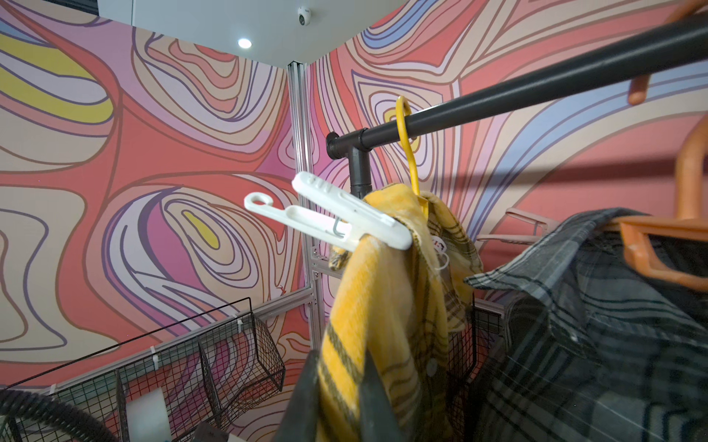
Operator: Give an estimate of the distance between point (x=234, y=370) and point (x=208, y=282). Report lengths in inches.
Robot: Around 8.1 inches.
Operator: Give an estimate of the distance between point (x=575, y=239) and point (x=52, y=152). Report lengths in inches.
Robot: Around 25.2 inches.
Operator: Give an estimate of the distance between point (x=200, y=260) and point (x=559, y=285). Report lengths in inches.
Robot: Around 22.7 inches.
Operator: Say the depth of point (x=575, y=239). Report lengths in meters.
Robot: Around 0.135 meters.
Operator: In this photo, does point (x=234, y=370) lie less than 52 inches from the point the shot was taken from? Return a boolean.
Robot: True
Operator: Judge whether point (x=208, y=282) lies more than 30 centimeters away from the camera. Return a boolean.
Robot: True
